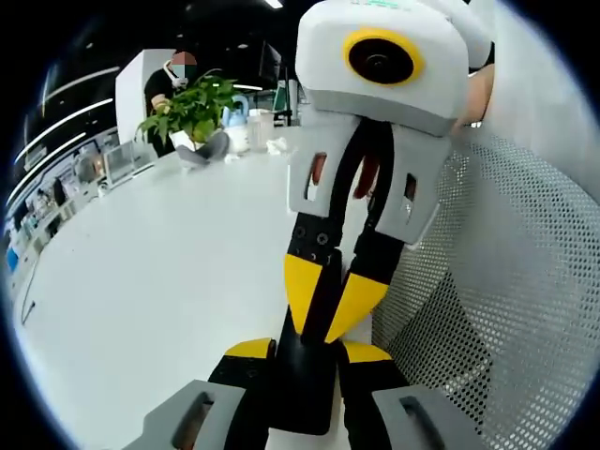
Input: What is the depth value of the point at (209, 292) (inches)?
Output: 6.3 in
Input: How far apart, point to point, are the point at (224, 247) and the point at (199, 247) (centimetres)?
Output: 3.5 cm
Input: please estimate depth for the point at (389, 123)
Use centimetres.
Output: 8.3 cm
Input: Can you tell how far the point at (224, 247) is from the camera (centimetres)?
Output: 20.7 cm
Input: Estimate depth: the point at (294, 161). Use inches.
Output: 3.9 in
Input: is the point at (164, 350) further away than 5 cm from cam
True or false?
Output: true
